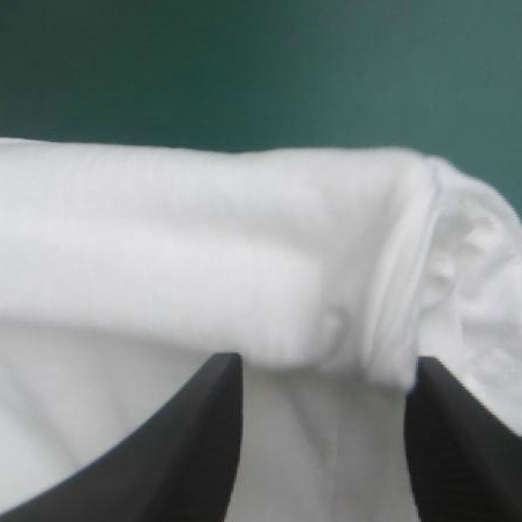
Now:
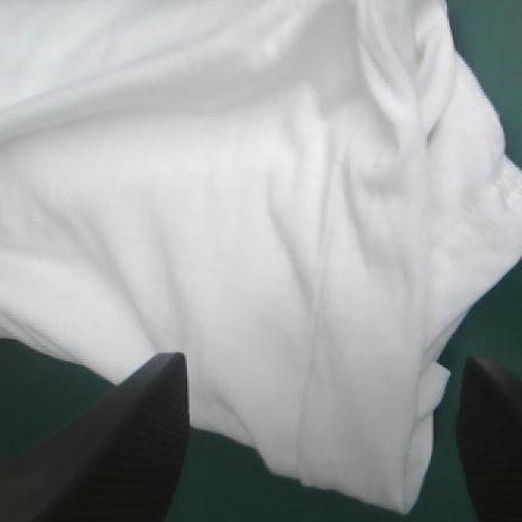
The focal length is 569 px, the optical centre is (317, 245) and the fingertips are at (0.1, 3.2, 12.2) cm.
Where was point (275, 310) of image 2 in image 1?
[279, 466]
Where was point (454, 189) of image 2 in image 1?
[492, 312]
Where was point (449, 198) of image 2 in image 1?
[485, 317]
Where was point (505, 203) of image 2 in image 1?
out of view
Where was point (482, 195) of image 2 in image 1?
out of view
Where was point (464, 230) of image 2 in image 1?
[503, 356]
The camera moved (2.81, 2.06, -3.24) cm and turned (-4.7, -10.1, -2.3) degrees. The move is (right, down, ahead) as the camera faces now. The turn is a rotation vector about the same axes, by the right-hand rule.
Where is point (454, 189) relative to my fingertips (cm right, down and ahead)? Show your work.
In image 1: (492, 312)
Lens distortion: small
Corrected for the turn = (492, 312) rotated by (4.7, 10.1, 2.3) degrees = (605, 278)
Shift in x = 605 − 454 = 151 px
Pixels from centre = 605 − 317 = 288 px
Depth = (focal length × move right − pixels from centre × move ahead) ÷ shift = (569 × 2.81 − 288 × (-3.24)) ÷ 151 = (1598.89 − (-933.12)) ÷ 151 = 2532.01 ÷ 151 = 16.8 cm
Right of the camera = (x − centre x) × depth ÷ focal length = (454 − 317) × 16.8 ÷ 569 = 4.0 cm
Down from the camera = (y − centre y) × depth ÷ focal length = (189 − 245) × 16.8 ÷ 569 = -1.7 cm
Offset = (right, down, depth) − fingertips = (4.0, -1.7, 16.8) − (0.1, 3.2, 12.2) = (3.9, -4.9, 4.6) cm
Would the fingertips close on that exact spot? no
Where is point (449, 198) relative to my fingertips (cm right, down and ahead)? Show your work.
In image 1: (485, 317)
Lens distortion: small
Corrected for the turn = (485, 317) rotated by (4.7, 10.1, 2.3) degrees = (597, 282)
Shift in x = 597 − 449 = 148 px
Pixels from centre = 597 − 317 = 280 px
Depth = (focal length × move right − pixels from centre × move ahead) ÷ shift = (569 × 2.81 − 280 × (-3.24)) ÷ 148 = (1598.89 − (-907.2)) ÷ 148 = 2506.09 ÷ 148 = 16.9 cm
Right of the camera = (x − centre x) × depth ÷ focal length = (449 − 317) × 16.9 ÷ 569 = 3.9 cm
Down from the camera = (y − centre y) × depth ÷ focal length = (198 − 245) × 16.9 ÷ 569 = -1.4 cm
Offset = (right, down, depth) − fingertips = (3.9, -1.4, 16.9) − (0.1, 3.2, 12.2) = (3.8, -4.6, 4.7) cm
Would the fingertips close on that exact spot? no
